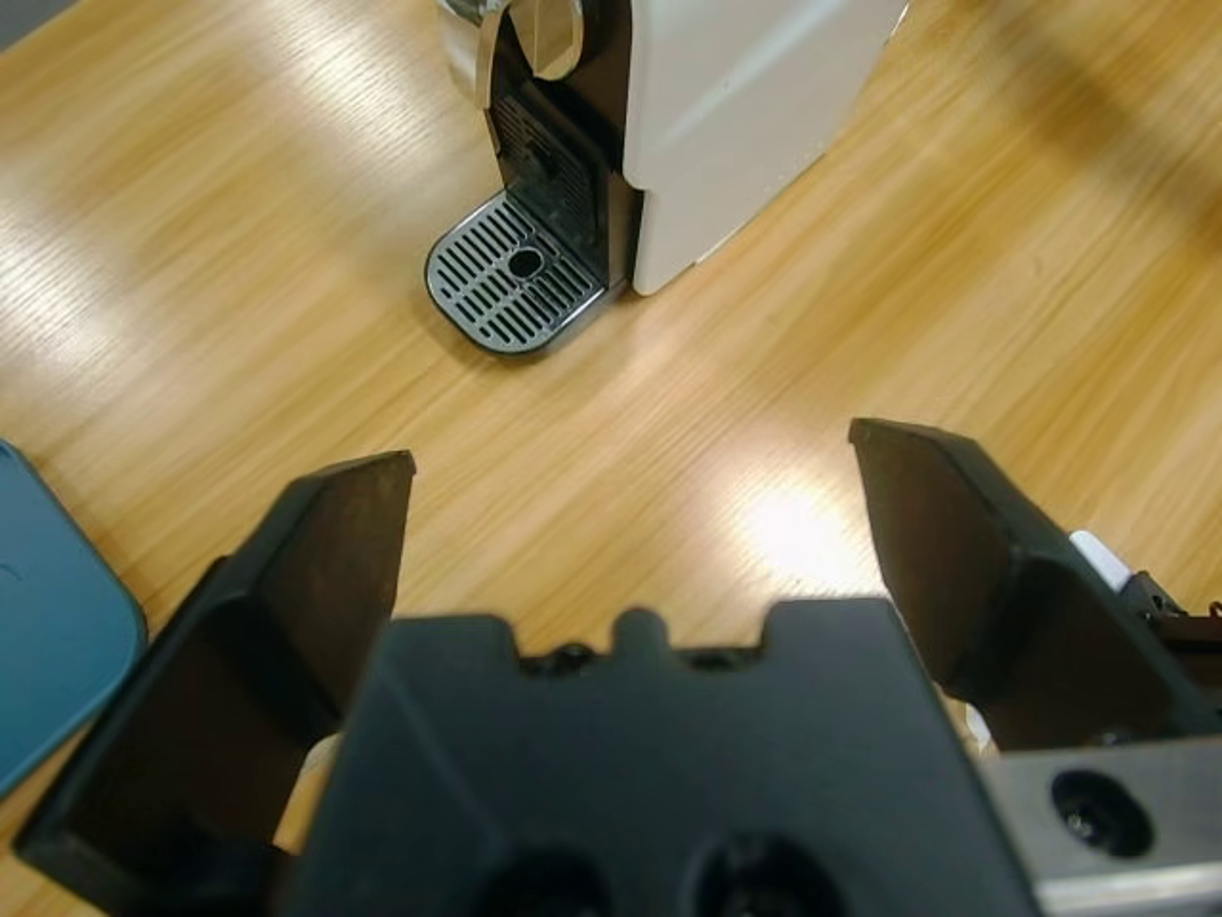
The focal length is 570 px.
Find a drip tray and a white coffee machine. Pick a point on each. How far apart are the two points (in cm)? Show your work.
Drip tray: pixel (506, 281), depth ≈ 31.1 cm
White coffee machine: pixel (652, 123), depth ≈ 20.3 cm
Difference across the image ≈ 7.6 cm
Depth difference = 31.1 − 20.3 = 10.8 cm
Straight-line distance = √(difference across the image² + depth difference²) = √(7.6² + 10.8²) = 13.2 cm
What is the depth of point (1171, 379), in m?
0.360
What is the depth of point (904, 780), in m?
0.044
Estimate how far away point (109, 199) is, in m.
0.328
